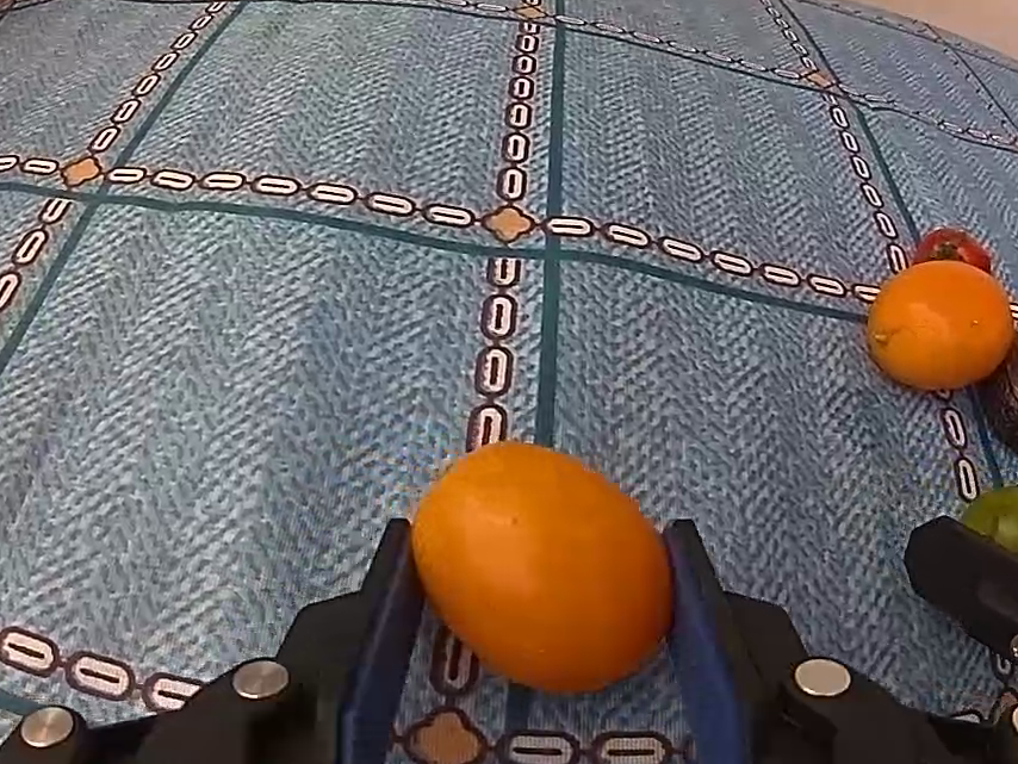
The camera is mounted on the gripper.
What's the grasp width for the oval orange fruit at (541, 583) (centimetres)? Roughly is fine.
Somewhere near 4 cm.

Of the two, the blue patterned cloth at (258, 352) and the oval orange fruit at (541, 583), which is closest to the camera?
The oval orange fruit, by the look of it.

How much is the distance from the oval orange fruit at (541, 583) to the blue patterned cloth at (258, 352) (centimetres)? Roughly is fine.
Approximately 9 cm.

